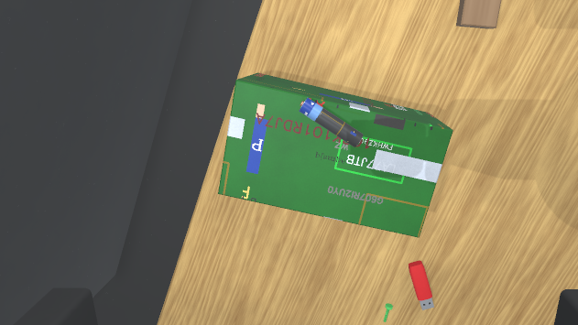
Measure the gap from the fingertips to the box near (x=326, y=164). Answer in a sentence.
From the end effector fingertips to the box near (x=326, y=164) it is 22.2 centimetres.

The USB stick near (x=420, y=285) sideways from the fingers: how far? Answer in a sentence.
Centering the tool tip on the USB stick near (x=420, y=285) calls for a sideways translation of 8.8 centimetres right.

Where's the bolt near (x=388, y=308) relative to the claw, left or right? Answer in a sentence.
Relative to the gripper, the bolt near (x=388, y=308) is on the right.

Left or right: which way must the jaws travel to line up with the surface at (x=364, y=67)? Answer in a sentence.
To center on the surface at (x=364, y=67), the arm must translate right.

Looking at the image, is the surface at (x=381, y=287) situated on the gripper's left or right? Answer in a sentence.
The side of the gripper that the surface at (x=381, y=287) is on is the right.

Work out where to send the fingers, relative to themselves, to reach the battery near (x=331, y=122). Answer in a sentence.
From the current fingertip position, the battery near (x=331, y=122) is reached by moving 0.2 centimetres right, 0.0 centimetres up and 21.0 centimetres forward.

